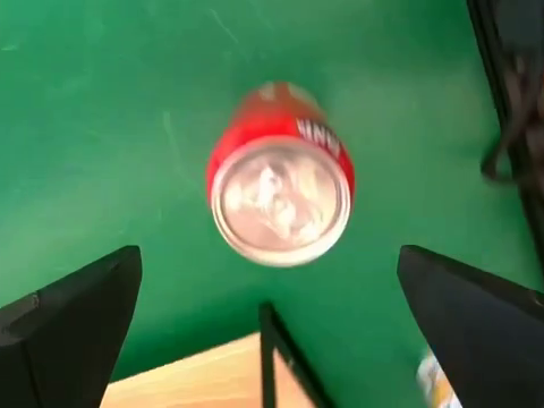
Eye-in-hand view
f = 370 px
Input: How long would a straight line from point (499, 364) to the red can seen at (280, 176) be?
Output: 0.091m.
Input: Judge whether the red can seen at (280, 176) lies more than 0.3m away from the camera. Answer yes or no.
Output: No.
Input: Point (43, 98) further away than point (499, 364)? Answer yes or no.
Output: Yes.
Input: Which is farther from the spot the photo was taken from, point (516, 186) or point (136, 36)?
Output: Point (516, 186).
Input: When you look at this photo, can you tell me which of the two, point (109, 84) or point (282, 347), is positioned farther away from the camera that took it?
Output: Point (282, 347).
Input: What's the distance to point (527, 92) from the camera position?
Output: 0.227m.
Input: I'm wondering how far point (527, 92) is from point (516, 186).
Output: 0.067m.
